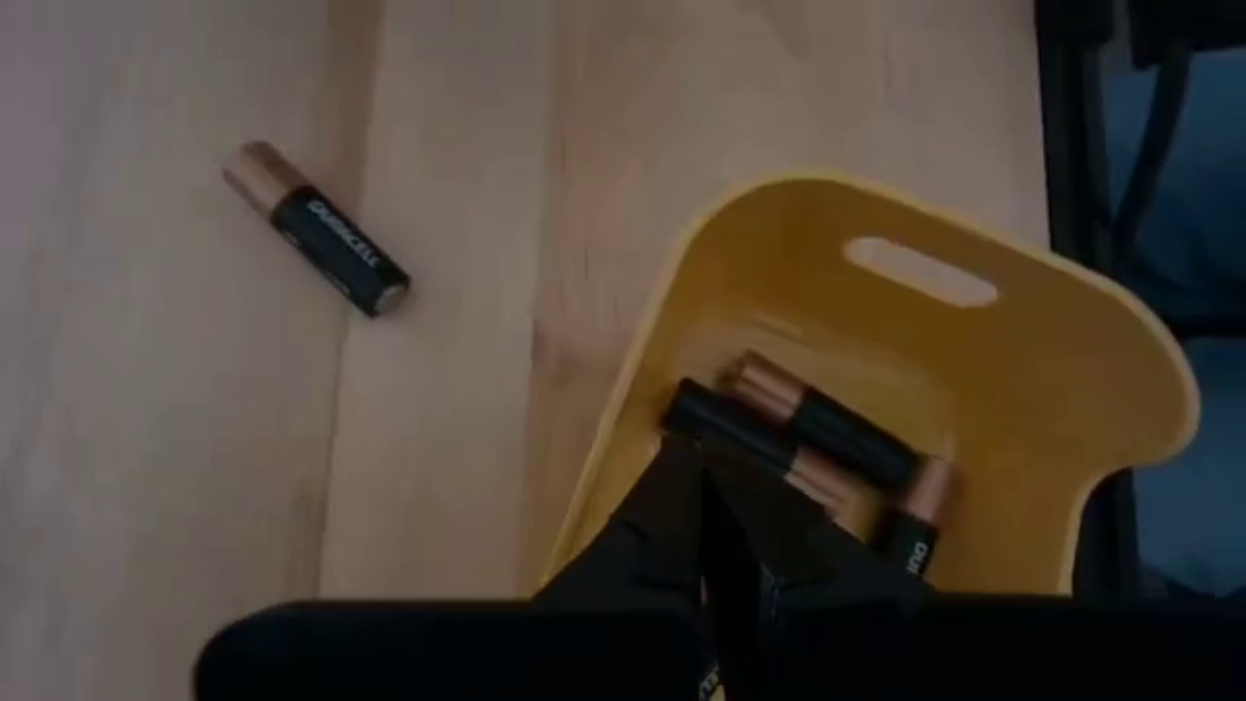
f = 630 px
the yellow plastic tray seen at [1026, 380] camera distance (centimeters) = 14
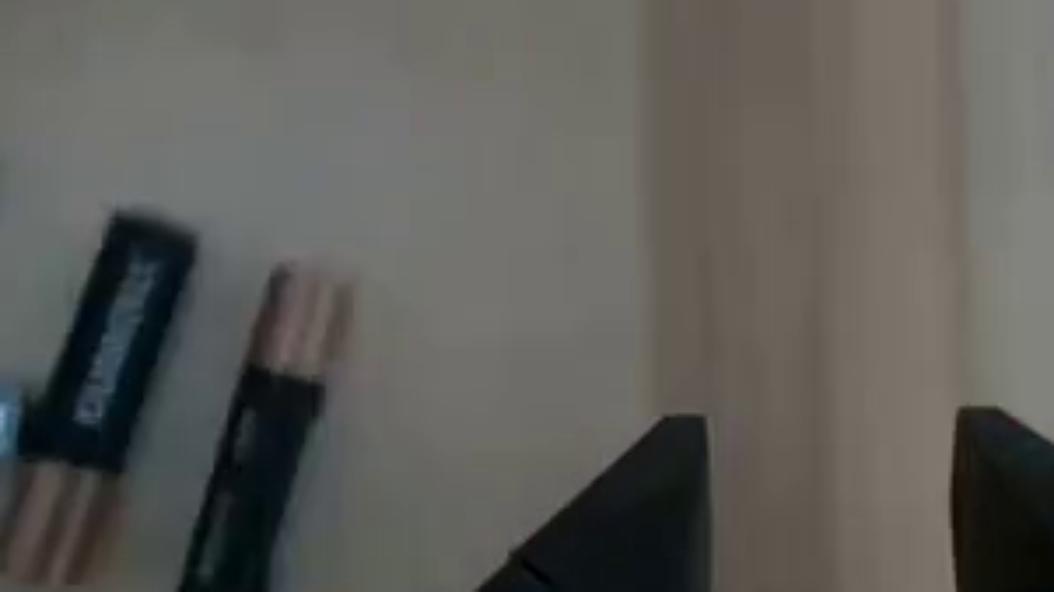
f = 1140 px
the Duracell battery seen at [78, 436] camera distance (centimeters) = 12
